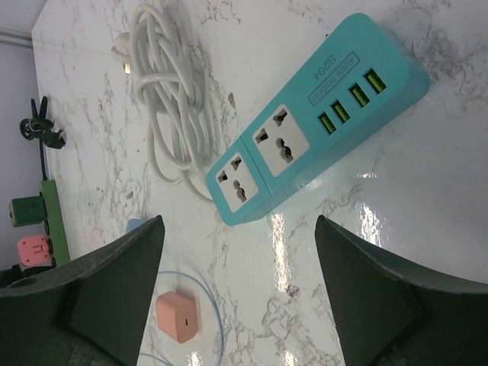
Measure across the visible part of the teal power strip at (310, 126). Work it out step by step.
Physical span ≈ 5.5 cm
Edge pixels: (282, 89), (336, 161)
Apparent span = √((336 − 282)² + (161 − 89)²) = 90 px
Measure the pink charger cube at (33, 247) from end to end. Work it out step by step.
Physical span ≈ 6.2 cm
Edge pixels: (31, 237), (37, 263)
Apparent span = √((37 − 31)² + (263 − 237)²) = 27 px
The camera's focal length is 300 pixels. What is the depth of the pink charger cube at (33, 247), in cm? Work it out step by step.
Distance = focal length × physical span / apparent span = 300 × 6.2 / 27 = 68.9 cm
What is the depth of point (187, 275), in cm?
33.2
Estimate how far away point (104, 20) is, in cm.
42.4
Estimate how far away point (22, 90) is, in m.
0.756
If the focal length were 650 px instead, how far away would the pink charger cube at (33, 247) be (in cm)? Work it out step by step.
Distance = focal length × physical span / apparent span = 650 × 6.2 / 27 = 149.3 cm
